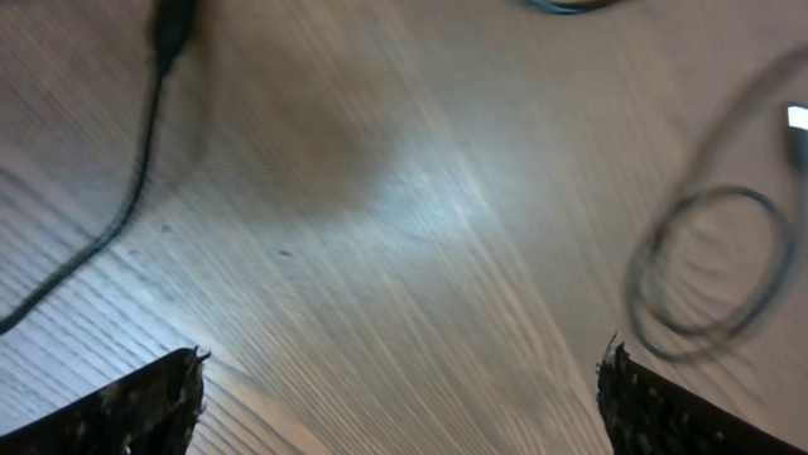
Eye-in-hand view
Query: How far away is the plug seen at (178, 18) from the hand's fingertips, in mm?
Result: The fingertips are 168 millimeters from the plug seen at (178, 18).
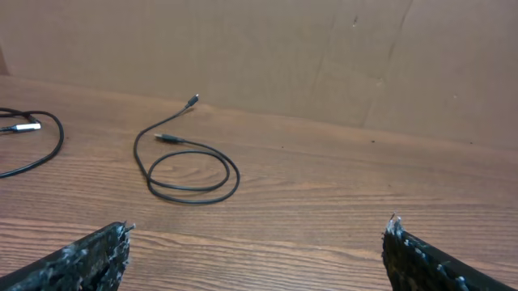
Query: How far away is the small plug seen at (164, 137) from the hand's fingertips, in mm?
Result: The fingertips are 387 millimeters from the small plug seen at (164, 137).
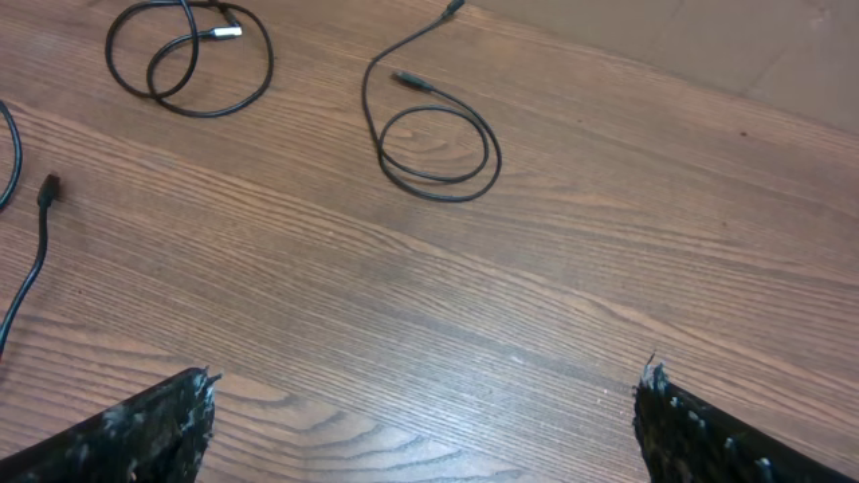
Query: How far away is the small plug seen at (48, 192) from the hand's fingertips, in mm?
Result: The fingertips are 404 millimeters from the small plug seen at (48, 192).
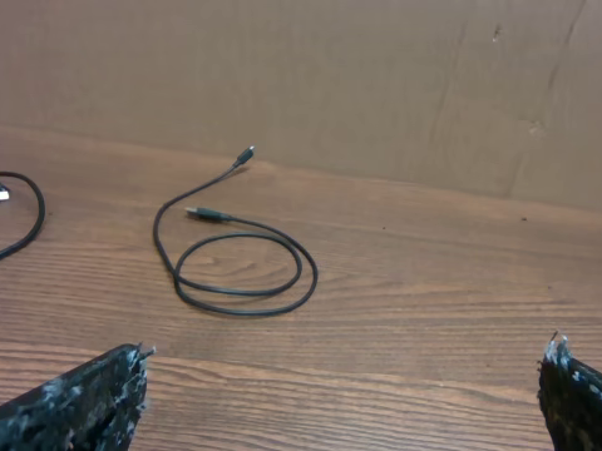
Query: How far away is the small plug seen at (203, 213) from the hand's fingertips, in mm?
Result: The fingertips are 386 millimeters from the small plug seen at (203, 213).
